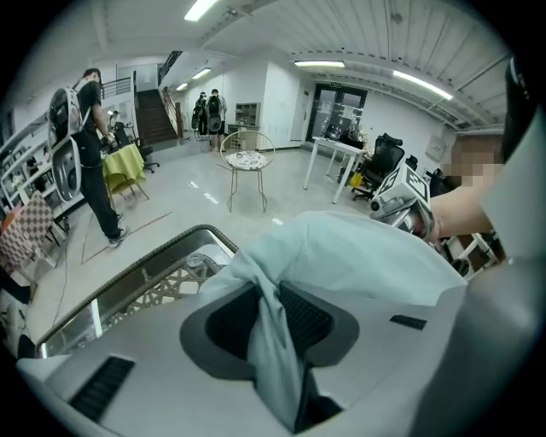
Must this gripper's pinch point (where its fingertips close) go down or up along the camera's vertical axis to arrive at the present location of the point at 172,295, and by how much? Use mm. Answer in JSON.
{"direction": "down", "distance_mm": 75}

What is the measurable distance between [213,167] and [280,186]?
4.407 ft

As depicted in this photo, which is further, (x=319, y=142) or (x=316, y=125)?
(x=316, y=125)

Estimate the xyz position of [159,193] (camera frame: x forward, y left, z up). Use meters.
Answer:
(1.461, 1.551, 0.358)

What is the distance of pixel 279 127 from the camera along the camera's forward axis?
3369mm

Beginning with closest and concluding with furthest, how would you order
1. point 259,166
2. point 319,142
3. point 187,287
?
point 187,287 → point 259,166 → point 319,142

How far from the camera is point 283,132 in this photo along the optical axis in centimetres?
360.6

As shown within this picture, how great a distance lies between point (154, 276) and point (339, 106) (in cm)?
588.2

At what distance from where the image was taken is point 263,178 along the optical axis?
205.5 centimetres

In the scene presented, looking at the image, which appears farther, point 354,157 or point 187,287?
point 354,157

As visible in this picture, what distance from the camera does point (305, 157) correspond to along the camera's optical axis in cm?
360.8

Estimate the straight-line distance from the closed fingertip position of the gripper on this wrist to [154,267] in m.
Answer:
0.24

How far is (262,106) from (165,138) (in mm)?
3666

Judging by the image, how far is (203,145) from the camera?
3.02m

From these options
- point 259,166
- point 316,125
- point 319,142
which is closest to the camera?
point 259,166

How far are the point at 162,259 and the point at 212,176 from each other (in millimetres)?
2058

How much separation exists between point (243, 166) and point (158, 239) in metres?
1.04

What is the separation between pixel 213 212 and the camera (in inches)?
51.05

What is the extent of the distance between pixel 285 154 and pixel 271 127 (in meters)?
0.87

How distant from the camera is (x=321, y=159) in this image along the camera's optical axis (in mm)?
3801

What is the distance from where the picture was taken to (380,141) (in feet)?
5.09

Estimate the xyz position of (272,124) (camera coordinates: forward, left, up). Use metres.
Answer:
(3.122, -0.082, 2.649)

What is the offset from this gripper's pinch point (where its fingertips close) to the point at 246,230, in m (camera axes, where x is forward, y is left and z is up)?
(1.056, 0.216, -0.058)

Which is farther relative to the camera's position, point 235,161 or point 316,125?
point 316,125

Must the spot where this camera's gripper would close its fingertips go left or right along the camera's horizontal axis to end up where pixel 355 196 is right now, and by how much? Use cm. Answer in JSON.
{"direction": "right", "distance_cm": 139.8}

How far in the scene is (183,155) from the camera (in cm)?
272.1

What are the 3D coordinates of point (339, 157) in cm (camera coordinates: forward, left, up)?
(388.1, -239.7, 212.0)
